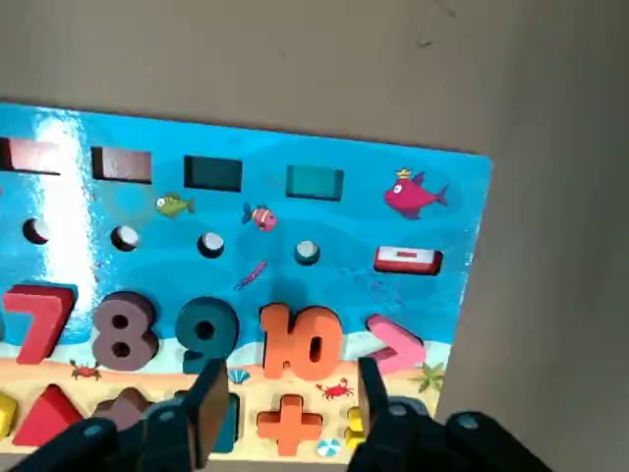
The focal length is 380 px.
**What's the camera depth reading for the point at (177, 203)? Report lengths in centimetres. Use a full sentence.**
From the viewpoint of this photo, the point at (177, 203) is 17.3 cm away.

**Which one is more distant from the lens: the point at (544, 302) or the point at (204, 136)? Use a full sentence.**
Of the two, the point at (544, 302) and the point at (204, 136), the farther is the point at (544, 302).

**Could you estimate how far the point at (497, 123) is from the camera? Report lengths in centimetres. Use a full sentence.**
The estimated depth of the point at (497, 123) from the camera is 17.5 cm.

